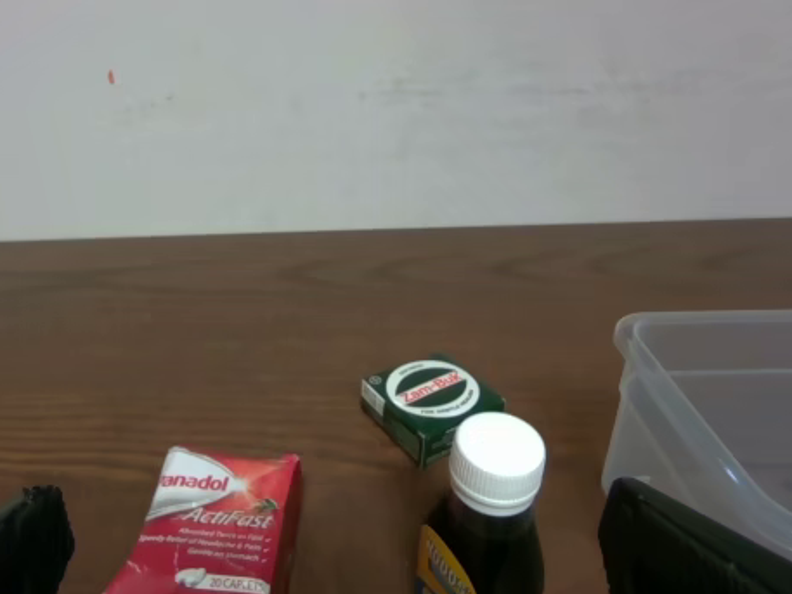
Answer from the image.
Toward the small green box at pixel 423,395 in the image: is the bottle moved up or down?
up
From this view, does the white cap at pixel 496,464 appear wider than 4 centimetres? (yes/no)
No
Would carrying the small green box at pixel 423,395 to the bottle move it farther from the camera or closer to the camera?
closer
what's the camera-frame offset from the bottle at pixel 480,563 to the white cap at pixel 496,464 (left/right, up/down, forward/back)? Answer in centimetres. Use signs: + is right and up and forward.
[+0, +4, -2]
